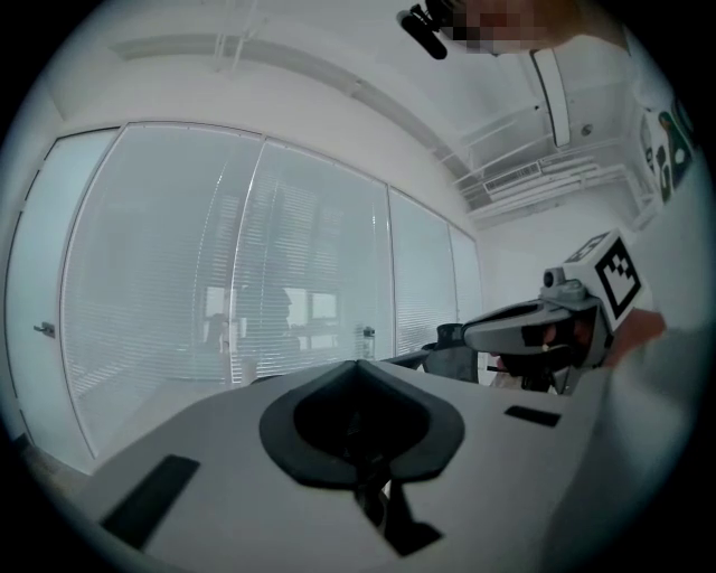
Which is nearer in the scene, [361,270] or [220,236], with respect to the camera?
[220,236]

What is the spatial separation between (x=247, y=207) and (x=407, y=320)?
1346 millimetres

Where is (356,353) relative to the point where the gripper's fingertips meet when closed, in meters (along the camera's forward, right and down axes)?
(0.912, -0.015, 0.384)

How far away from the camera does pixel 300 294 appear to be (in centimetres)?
88.2

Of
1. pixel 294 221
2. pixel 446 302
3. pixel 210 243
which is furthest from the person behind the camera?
pixel 446 302

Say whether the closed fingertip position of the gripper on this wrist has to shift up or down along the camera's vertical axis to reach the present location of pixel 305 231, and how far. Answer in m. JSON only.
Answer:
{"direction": "up", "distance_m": 0.365}

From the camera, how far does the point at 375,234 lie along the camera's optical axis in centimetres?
124.2

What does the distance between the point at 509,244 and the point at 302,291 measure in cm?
325.7

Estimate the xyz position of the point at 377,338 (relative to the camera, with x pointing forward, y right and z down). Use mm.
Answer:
(1124, 139, 375)

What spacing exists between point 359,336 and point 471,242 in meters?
2.572

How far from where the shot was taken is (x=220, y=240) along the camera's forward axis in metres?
0.685

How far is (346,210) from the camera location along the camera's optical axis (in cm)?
112.1

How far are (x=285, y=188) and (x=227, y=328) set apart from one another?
83.9 centimetres

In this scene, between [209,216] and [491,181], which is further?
[491,181]

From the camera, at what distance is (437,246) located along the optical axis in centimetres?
175.9

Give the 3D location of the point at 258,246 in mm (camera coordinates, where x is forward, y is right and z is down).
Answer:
(788, -507, -193)

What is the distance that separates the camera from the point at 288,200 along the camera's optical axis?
2.948ft

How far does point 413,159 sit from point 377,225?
1313 mm

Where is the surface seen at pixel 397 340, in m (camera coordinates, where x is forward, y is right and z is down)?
(1.235, 0.308, 0.435)

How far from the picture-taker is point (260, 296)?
76.7 cm

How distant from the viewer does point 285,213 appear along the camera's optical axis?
887mm

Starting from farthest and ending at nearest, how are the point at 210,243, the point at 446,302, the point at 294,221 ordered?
1. the point at 446,302
2. the point at 294,221
3. the point at 210,243

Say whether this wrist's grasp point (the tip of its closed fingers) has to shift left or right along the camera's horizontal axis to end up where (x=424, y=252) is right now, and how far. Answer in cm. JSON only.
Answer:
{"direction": "right", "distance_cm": 65.6}

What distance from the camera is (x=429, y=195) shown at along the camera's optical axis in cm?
181.9

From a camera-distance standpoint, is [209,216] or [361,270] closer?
[209,216]

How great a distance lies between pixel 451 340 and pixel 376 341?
1.777ft

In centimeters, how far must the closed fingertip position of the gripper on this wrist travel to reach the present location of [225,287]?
85.3
